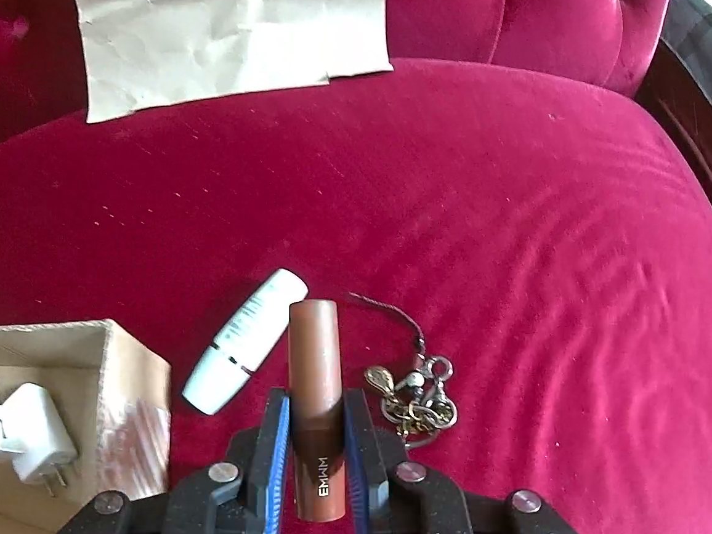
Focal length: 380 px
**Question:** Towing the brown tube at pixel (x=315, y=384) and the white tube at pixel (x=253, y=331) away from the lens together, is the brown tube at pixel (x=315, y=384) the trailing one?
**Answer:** yes

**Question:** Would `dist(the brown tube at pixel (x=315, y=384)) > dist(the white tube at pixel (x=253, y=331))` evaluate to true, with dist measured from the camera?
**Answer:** no

